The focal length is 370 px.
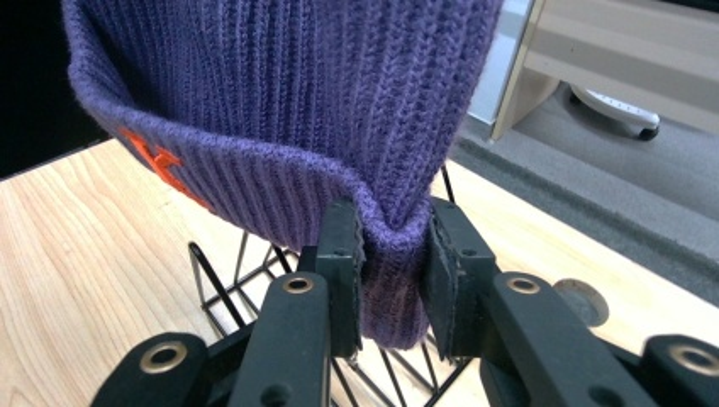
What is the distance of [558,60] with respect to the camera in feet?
3.88

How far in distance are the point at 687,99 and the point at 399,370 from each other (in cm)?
120.0

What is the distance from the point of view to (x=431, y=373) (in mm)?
278

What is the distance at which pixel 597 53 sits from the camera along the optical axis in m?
1.10

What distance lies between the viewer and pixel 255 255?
0.37 meters

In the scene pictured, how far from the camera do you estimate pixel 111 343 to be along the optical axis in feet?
0.99

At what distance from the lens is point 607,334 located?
1.032 feet

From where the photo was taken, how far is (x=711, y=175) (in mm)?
1347

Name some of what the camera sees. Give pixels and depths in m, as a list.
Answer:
- brim (392,272): 0.083 m

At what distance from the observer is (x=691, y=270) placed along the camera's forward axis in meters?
1.06

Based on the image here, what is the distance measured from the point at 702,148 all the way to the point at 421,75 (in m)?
1.95

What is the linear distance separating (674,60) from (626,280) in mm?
974

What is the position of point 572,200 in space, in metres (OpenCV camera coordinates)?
(0.727, -0.007, 1.249)

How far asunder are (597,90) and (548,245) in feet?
3.36

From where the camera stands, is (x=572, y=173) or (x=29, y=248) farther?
(x=572, y=173)

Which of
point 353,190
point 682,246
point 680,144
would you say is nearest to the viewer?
point 353,190

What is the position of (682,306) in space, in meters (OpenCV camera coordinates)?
(0.298, 0.095, 0.337)

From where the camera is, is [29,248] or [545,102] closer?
[29,248]
